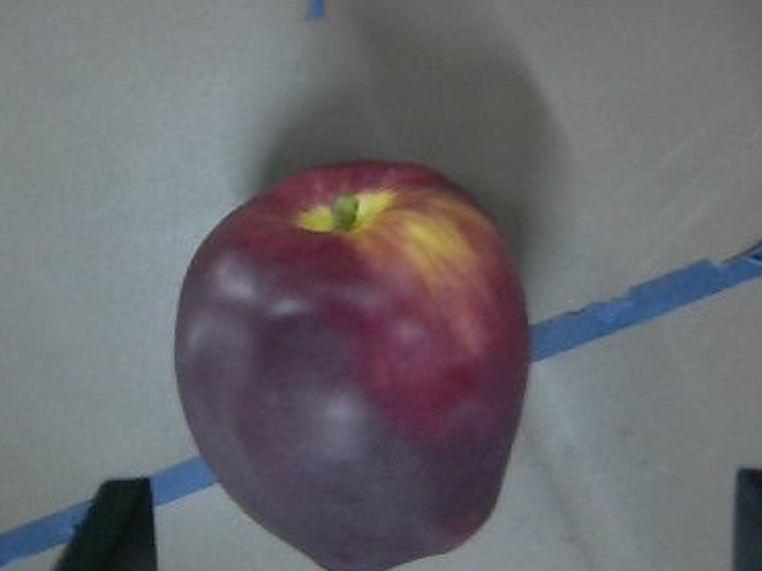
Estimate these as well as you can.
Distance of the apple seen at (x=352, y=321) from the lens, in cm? About 17.4 centimetres.
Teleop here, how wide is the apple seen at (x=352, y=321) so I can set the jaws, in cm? About 7.3 centimetres.
